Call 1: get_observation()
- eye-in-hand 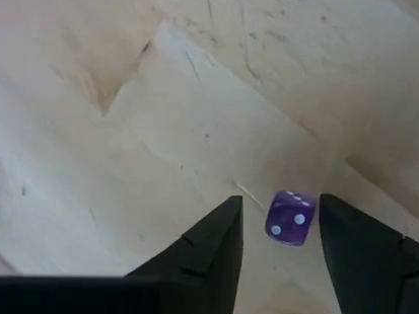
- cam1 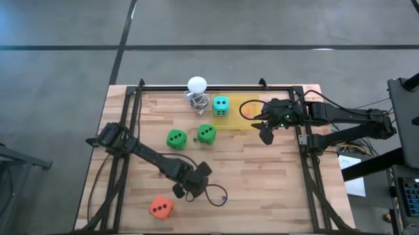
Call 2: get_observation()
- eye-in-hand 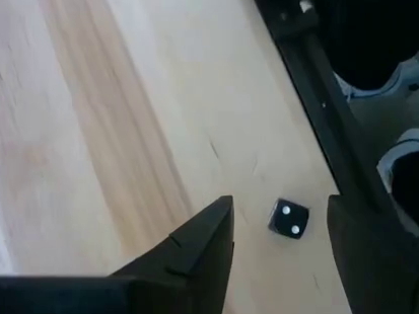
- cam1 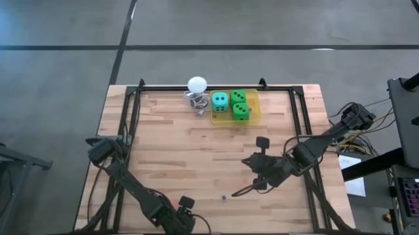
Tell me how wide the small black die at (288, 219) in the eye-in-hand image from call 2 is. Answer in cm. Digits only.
1.5
